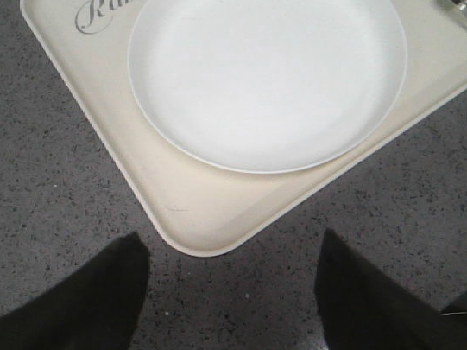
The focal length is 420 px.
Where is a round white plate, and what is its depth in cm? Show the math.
Location: (261, 78)
Edge pixels: (130, 78), (403, 78)
Size in the image = 403 − 130 = 273 px
Real size ≈ 17.8 cm
Depth = focal length × real size / size in the image = 420 × 17.8 / 273 = 27.4 cm
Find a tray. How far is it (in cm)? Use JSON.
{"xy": [206, 208], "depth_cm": 26.2}
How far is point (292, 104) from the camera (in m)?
0.285
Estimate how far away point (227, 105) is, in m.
0.288
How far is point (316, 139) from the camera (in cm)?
27.4
